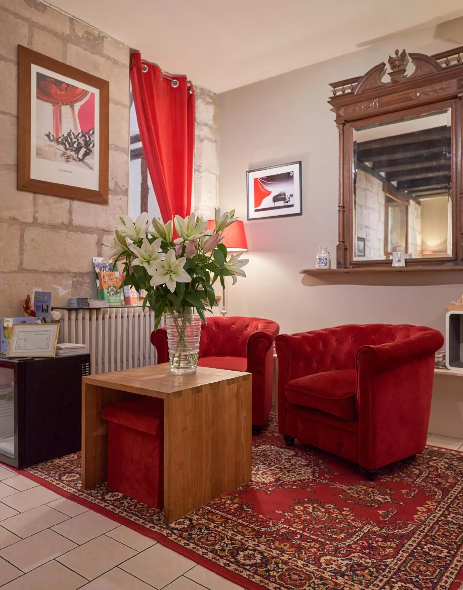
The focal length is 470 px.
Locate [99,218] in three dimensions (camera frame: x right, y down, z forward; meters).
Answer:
(-1.10, -0.64, 3.89)

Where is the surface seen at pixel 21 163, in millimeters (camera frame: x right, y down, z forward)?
(-1495, -935, 3314)

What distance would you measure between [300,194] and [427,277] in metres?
1.42

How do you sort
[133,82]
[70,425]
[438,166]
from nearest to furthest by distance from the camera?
[70,425], [438,166], [133,82]

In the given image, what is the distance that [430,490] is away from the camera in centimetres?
248

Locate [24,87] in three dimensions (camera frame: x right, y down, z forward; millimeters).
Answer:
(-1477, -1483, 3322)

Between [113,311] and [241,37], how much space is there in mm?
2541

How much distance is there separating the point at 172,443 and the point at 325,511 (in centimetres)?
81

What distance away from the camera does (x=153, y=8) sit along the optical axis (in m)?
3.52

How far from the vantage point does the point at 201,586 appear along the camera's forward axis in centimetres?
165

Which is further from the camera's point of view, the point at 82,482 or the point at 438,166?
the point at 438,166

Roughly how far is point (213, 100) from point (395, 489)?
13.7 feet

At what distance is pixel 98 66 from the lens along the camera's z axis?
3.87m

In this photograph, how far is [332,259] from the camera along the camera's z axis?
418 cm

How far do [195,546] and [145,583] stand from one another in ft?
0.94

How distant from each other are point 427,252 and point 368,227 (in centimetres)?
54

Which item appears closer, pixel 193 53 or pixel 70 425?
pixel 70 425

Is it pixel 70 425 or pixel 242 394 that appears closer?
pixel 242 394

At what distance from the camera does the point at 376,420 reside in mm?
2588

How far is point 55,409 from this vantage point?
2.95 m

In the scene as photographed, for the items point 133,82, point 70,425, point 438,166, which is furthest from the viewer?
point 133,82

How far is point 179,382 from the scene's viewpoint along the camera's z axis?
7.57 ft

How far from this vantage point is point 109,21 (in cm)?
370
